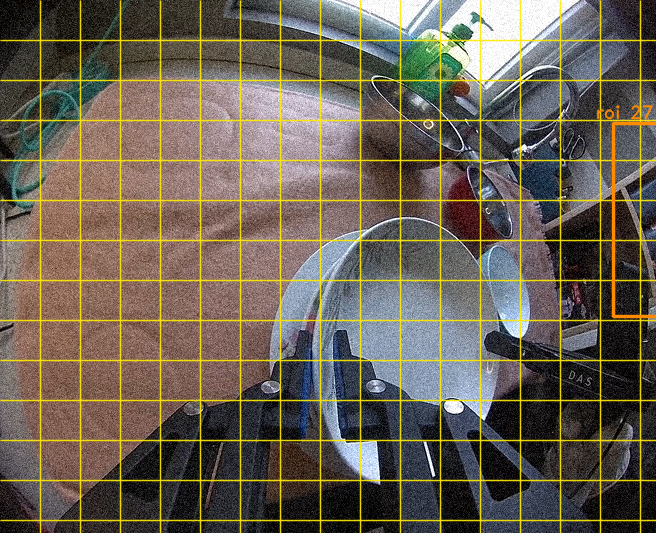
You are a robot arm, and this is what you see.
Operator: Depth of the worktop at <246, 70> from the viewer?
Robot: 30.2 cm.
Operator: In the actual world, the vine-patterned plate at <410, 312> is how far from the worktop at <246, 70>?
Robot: 42.9 cm.
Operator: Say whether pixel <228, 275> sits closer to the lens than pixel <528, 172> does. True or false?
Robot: True.
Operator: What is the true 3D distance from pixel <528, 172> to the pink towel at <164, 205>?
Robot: 84.2 cm.
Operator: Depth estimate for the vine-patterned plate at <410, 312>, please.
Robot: 17.7 cm.
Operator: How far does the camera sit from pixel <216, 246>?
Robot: 17.2 cm.
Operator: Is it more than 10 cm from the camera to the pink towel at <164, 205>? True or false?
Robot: True.
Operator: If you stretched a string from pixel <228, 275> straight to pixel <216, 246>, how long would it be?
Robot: 2.4 cm.
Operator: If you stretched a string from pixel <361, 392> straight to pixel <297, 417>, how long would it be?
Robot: 2.3 cm.
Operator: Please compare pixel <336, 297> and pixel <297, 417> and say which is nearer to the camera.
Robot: Pixel <297, 417>.
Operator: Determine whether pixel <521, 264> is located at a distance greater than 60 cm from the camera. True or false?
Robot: False.
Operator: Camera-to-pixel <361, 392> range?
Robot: 7.7 cm.
